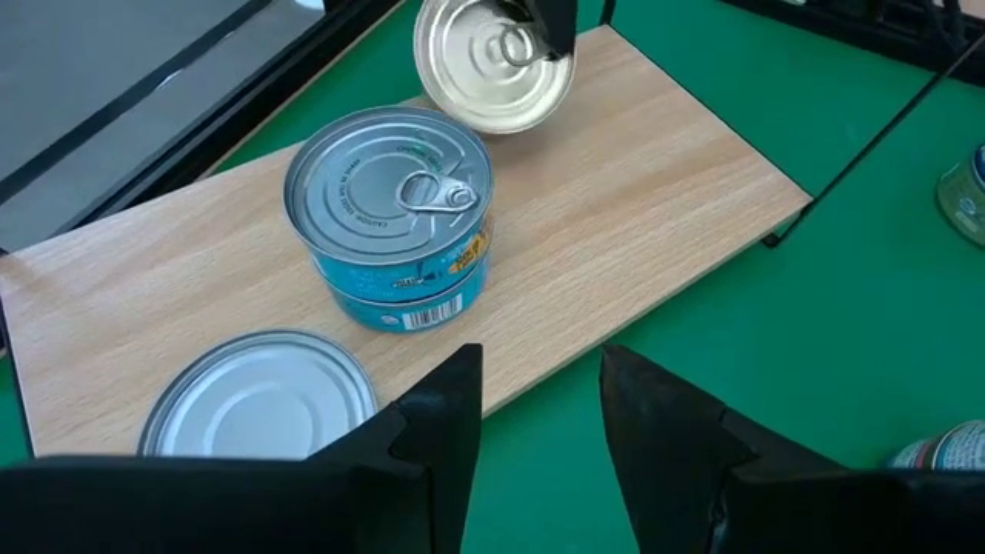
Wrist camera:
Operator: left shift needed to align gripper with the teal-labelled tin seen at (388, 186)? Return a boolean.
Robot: True
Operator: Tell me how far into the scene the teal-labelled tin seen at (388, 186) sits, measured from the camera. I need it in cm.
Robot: I'd say 20.6 centimetres.
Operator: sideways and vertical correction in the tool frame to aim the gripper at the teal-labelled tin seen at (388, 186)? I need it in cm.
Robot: Shift 5.5 centimetres left and 2.2 centimetres up.
